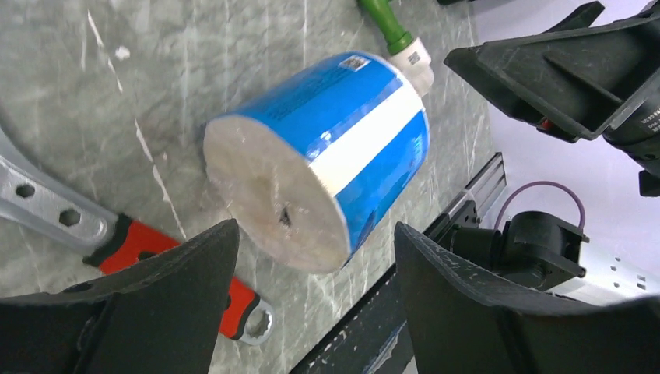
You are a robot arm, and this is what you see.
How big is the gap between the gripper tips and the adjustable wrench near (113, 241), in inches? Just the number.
4.2
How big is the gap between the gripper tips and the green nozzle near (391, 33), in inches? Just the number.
10.6
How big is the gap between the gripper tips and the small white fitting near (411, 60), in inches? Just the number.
10.3
